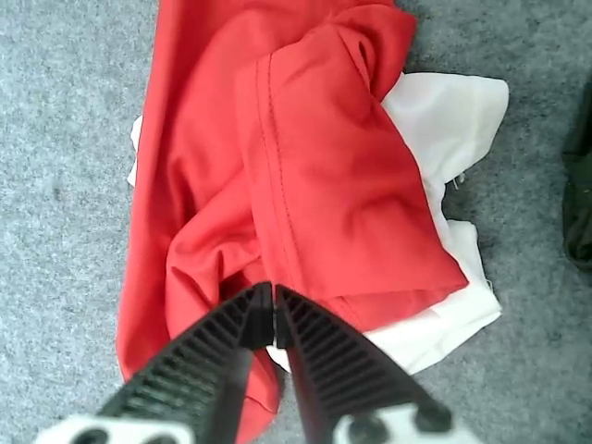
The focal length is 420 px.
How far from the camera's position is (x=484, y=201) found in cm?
22.9

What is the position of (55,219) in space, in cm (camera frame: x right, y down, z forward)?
(-15.4, -0.2, 27.1)

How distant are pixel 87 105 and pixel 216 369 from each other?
224 mm

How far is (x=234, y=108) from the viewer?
169mm

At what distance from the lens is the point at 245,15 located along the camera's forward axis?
0.609 feet

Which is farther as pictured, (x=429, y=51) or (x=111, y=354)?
(x=111, y=354)

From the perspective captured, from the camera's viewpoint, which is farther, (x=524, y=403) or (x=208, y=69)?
(x=524, y=403)

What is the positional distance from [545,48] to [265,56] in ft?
0.494

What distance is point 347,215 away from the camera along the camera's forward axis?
17.6cm

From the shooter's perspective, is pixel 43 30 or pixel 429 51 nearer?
pixel 429 51

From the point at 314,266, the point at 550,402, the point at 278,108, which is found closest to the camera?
the point at 278,108

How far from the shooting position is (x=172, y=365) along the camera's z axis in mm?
92

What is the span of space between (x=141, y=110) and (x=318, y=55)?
13.6 centimetres

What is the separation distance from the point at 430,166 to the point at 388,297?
6.5 centimetres

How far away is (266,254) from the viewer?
0.186 meters

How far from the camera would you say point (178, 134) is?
18.9 cm

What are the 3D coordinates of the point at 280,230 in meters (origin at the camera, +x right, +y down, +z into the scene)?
(-0.006, 0.003, 0.182)

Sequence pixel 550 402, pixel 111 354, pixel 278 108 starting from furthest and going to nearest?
pixel 111 354
pixel 550 402
pixel 278 108

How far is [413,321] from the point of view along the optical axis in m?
0.200

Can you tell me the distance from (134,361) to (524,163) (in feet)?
0.741

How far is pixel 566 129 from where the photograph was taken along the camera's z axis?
21.8 centimetres

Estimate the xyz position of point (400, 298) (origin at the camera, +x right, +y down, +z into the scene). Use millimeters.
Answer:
(48, 34, 189)

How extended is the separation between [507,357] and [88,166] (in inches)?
10.86
